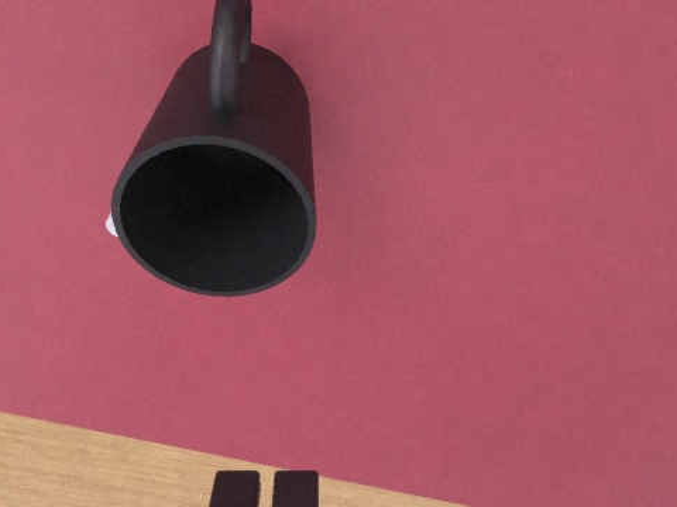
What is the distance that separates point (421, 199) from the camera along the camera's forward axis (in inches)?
11.33

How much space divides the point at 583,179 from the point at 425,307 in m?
0.14

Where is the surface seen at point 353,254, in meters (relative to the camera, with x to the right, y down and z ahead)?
(0.010, 0.000, 0.314)

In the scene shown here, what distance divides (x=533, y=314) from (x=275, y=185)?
244 millimetres

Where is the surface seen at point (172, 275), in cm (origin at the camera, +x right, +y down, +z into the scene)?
(-6.9, 0.9, 18.5)

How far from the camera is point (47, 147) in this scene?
9.62 inches

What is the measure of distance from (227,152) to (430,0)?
0.417ft

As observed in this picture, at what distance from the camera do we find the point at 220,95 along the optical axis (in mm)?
147

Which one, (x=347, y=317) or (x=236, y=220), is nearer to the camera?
(x=236, y=220)

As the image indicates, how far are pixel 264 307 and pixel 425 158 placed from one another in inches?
6.41

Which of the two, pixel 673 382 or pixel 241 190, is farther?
pixel 673 382

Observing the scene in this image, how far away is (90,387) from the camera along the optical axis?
1.306 feet

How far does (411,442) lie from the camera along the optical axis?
1.654 feet

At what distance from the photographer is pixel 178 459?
7.566ft

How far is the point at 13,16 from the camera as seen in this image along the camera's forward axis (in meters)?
0.20

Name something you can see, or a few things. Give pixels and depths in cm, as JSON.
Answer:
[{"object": "mug", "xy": [219, 190], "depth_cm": 24.3}]

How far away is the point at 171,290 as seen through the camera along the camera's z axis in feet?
1.07
